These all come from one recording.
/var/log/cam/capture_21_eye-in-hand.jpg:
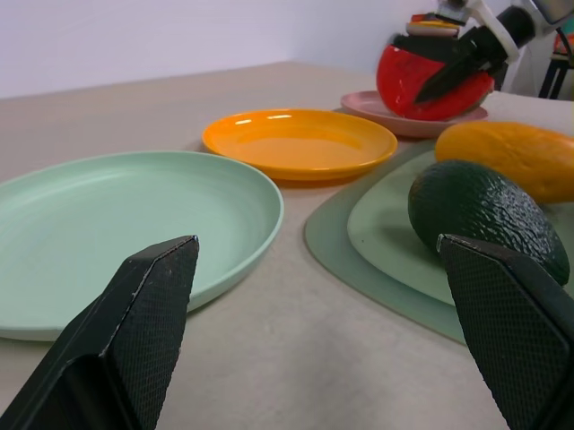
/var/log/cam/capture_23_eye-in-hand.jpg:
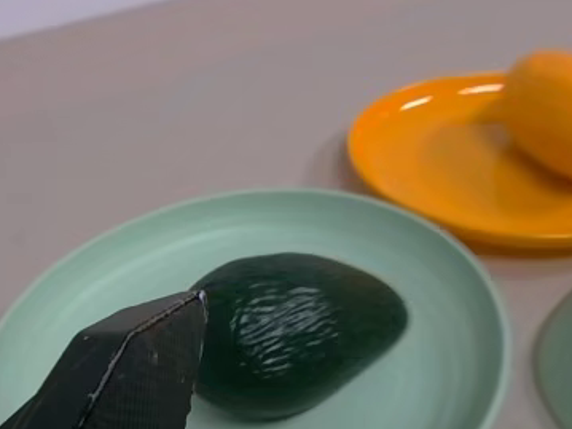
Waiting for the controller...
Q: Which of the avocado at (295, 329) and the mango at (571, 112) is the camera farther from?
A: mango
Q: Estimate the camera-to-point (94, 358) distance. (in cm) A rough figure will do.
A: 7
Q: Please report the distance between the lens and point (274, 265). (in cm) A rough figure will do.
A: 22
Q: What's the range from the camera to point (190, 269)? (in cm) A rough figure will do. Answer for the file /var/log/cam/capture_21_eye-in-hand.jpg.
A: 10
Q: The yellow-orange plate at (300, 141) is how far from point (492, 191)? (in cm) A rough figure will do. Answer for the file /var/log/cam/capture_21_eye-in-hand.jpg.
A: 23
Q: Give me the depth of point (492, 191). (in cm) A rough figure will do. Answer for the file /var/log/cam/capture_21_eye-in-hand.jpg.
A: 17
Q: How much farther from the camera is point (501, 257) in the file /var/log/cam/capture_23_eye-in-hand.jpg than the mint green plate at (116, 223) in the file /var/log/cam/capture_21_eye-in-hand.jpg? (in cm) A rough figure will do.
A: 4
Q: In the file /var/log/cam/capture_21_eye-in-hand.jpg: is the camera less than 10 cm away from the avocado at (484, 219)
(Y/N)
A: N
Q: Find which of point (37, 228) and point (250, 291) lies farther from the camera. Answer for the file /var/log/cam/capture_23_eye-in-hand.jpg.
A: point (37, 228)
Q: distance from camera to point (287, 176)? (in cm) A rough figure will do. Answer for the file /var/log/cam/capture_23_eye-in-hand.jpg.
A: 35
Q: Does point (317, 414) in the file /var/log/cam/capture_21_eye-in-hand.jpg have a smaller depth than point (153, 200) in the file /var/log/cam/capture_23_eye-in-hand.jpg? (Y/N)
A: Y
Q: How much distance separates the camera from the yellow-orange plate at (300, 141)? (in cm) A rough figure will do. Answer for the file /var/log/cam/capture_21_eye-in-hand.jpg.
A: 37
